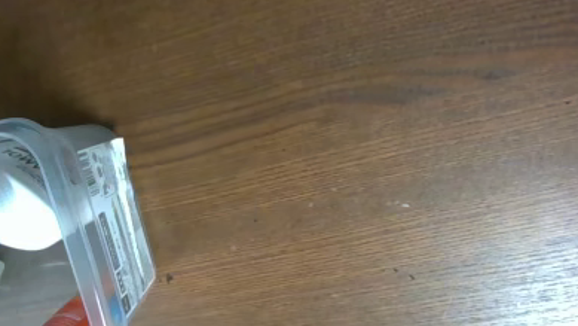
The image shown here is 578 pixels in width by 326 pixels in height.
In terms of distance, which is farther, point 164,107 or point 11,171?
point 164,107

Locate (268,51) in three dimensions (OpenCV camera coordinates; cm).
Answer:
(-1.3, -6.4, 28.1)

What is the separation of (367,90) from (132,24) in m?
0.142

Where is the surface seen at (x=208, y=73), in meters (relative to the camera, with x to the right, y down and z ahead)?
(-0.048, -0.052, 0.285)

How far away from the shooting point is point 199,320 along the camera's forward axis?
1.026 ft

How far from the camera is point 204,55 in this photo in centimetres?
28.3

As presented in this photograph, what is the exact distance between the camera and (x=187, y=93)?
287mm

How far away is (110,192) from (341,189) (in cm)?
13.3

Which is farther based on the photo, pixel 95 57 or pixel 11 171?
pixel 95 57

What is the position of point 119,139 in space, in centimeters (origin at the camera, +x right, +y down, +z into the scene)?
(-10.4, -1.5, 28.8)

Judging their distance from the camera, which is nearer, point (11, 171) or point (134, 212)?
point (11, 171)

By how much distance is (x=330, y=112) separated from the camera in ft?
0.936

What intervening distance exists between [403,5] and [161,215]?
0.617ft

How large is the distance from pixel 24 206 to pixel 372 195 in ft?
0.619

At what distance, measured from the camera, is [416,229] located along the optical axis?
0.968ft

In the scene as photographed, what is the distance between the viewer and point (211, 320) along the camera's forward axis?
31.2 cm

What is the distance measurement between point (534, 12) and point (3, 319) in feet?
1.267

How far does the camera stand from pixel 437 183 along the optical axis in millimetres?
289

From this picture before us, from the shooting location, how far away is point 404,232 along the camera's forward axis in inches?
11.64

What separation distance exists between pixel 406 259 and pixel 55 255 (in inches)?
9.00

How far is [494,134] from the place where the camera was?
283 mm
